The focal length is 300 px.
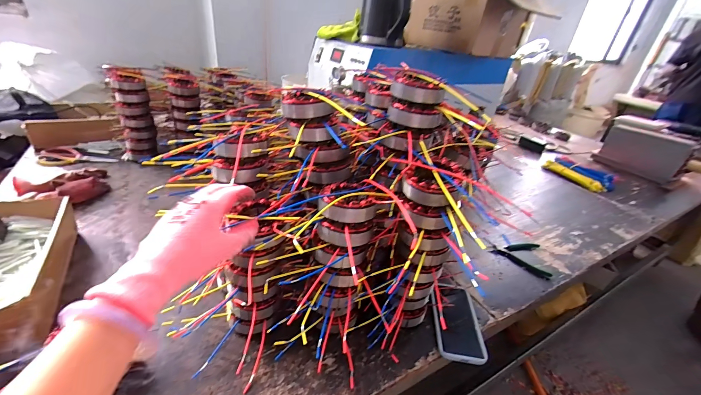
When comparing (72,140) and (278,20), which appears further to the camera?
(278,20)

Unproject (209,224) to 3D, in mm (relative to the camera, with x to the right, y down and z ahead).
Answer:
(-137, 26, 289)

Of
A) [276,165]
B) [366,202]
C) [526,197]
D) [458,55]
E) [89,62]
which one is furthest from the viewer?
[89,62]

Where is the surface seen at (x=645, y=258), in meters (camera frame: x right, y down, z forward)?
(1.491, 0.308, 1.508)

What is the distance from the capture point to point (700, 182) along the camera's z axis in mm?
1318

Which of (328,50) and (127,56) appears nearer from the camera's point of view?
(328,50)

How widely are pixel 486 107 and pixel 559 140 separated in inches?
26.82

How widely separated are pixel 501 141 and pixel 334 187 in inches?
57.28

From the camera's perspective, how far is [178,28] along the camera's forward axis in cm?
178.8

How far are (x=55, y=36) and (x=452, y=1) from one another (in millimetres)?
1819

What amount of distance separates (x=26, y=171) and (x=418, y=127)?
107.0 cm

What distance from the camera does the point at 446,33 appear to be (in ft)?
3.27

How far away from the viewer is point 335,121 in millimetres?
498

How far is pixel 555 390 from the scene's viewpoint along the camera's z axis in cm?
100.0

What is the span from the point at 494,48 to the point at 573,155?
90.4cm

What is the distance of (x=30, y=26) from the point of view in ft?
4.44

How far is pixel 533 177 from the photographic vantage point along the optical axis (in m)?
1.33

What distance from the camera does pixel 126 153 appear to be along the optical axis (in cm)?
97.5

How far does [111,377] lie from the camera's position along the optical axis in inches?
8.20

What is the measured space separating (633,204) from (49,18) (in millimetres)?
2578

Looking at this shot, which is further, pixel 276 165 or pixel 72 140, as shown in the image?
pixel 72 140

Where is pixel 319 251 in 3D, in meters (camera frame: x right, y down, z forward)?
(-0.046, 0.081, 0.449)

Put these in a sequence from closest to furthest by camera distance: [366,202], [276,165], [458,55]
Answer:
1. [366,202]
2. [276,165]
3. [458,55]
